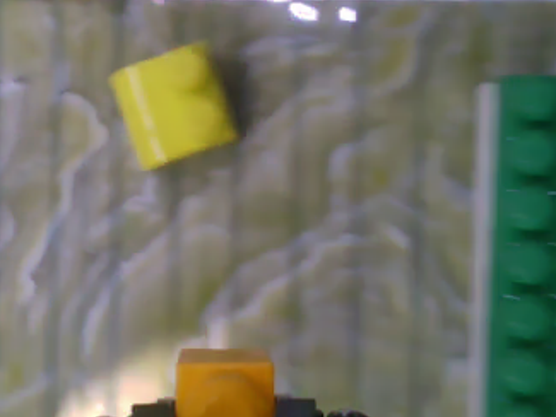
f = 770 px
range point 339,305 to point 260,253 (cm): 6
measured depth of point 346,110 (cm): 51
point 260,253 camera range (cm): 51
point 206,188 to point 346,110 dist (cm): 11
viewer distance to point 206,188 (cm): 51
